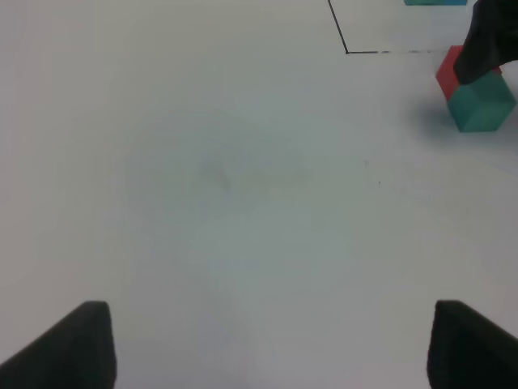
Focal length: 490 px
Measured sideways from the fingers, the position of the teal-green cube at (481, 104) is 19.9 cm right.
To bring the tool in line with the red block at (447, 77), nudge it right.
The forward distance from the fingertips along the approach axis to the red block at (447, 77) is 40.8 cm.
